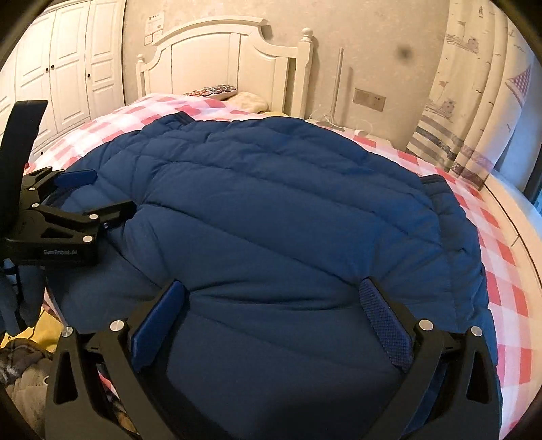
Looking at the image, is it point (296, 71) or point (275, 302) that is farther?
point (296, 71)

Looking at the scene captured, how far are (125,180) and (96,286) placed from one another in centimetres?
11.9

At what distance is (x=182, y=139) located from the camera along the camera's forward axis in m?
0.223

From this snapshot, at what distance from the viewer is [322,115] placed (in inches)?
42.68

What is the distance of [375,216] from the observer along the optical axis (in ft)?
0.431

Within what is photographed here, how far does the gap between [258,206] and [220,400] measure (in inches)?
4.32

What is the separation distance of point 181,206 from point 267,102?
4.033 ft

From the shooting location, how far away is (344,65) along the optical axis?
33.32 inches

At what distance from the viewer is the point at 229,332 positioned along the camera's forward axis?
9.2 cm

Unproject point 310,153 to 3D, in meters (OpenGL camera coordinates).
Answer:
(0.035, 0.066, -0.186)

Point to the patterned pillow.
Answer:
(213,90)

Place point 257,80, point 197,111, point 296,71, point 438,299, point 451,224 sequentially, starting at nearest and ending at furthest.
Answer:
point 438,299 < point 451,224 < point 197,111 < point 296,71 < point 257,80

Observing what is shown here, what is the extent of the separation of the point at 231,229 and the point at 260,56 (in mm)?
1284

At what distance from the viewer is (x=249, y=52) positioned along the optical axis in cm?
94.1

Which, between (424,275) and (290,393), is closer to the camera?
(290,393)

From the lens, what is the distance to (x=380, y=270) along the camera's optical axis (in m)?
0.113

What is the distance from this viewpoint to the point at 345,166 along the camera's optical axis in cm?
18.0

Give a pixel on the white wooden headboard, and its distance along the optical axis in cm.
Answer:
[217, 68], 107.2 cm

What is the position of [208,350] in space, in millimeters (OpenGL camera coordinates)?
(-30, -59, -82)
